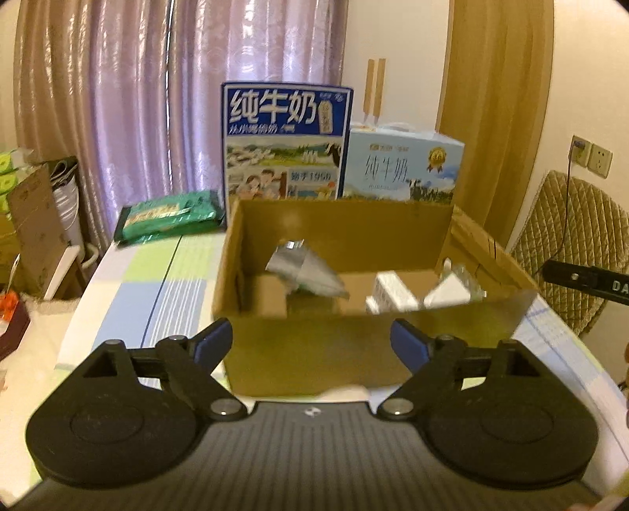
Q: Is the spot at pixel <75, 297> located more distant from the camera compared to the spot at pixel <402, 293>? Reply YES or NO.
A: YES
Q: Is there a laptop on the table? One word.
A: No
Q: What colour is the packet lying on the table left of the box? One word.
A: Green
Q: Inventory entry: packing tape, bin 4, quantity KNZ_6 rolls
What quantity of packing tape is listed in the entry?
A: The entry lists KNZ_6 rolls of packing tape.
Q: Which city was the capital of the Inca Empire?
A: The capital of the Inca Empire was Cusco.
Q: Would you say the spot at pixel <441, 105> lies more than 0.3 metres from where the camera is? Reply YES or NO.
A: YES
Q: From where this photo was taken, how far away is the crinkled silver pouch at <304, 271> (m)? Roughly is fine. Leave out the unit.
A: 0.28
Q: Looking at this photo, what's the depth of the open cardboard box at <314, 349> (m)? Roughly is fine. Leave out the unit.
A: 0.23
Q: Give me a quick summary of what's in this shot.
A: A black gripper faces an open cardboard box holding a few small items on a checked tablecloth, with cartons, a green packet and curtains behind it.
